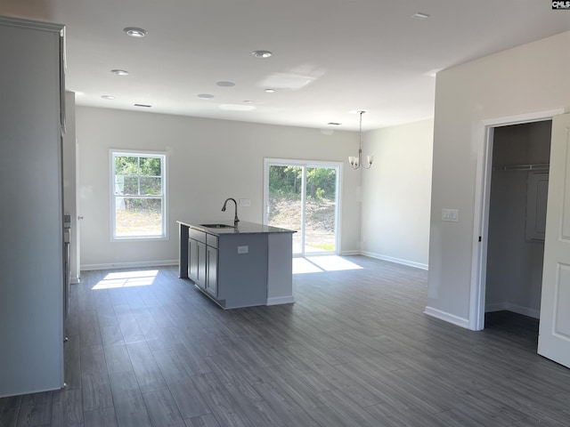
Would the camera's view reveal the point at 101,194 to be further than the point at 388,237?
No

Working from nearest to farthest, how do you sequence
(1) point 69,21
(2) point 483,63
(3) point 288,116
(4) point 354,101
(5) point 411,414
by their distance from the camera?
(5) point 411,414, (1) point 69,21, (2) point 483,63, (4) point 354,101, (3) point 288,116

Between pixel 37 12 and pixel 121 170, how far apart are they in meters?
4.22

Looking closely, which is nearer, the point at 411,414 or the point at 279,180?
the point at 411,414

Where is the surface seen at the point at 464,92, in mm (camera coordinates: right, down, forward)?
(1824, -1236, 4238)

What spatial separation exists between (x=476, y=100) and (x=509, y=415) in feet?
9.42

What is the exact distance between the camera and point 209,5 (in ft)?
9.78

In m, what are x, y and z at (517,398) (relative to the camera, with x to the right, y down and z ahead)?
(1.56, 1.25, 2.80)

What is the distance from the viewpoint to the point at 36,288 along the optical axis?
2775 millimetres

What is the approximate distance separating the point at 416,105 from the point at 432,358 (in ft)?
13.0

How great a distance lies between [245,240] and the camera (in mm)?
4828

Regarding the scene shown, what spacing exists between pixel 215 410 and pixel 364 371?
1.21 metres

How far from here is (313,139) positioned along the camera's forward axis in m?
8.72

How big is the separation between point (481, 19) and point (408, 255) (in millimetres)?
5357

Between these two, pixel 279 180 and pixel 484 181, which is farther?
pixel 279 180

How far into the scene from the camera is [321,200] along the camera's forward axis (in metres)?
8.95

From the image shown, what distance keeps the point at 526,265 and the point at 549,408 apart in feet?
7.91

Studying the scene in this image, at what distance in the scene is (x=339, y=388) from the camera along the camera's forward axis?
2928mm

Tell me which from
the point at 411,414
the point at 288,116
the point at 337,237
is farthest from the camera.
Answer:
the point at 337,237

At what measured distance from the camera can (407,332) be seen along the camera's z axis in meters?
4.12

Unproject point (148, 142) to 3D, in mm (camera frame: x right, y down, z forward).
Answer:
(-2386, -1236, 7277)

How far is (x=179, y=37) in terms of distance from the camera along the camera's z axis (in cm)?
362

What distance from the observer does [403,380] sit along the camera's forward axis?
10.1 ft
